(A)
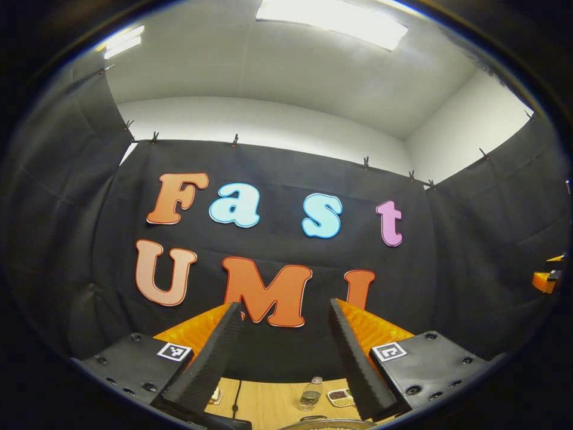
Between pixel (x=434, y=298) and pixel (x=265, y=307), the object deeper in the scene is pixel (x=434, y=298).
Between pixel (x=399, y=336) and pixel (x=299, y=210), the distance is 78 cm.
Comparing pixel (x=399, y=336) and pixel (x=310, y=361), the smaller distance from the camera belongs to pixel (x=399, y=336).
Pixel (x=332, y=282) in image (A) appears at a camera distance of 73 cm.
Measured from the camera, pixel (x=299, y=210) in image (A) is 84 cm away.
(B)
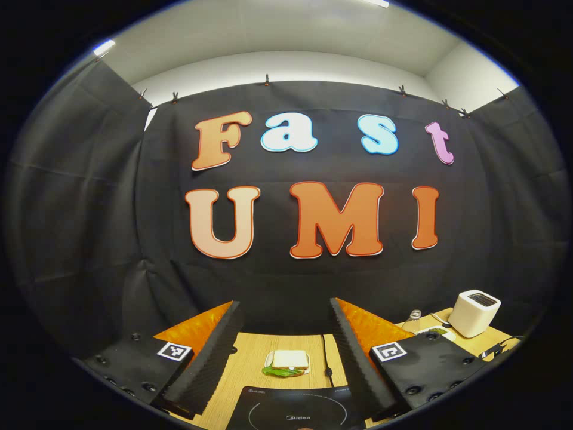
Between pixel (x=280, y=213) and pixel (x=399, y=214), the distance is 42 cm.
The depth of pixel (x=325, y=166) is 61 cm.
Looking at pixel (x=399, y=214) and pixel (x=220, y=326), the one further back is pixel (x=399, y=214).
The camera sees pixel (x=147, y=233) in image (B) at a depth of 63 cm.
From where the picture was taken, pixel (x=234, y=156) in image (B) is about 64 cm away.
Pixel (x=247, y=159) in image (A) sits 92 cm from the camera.
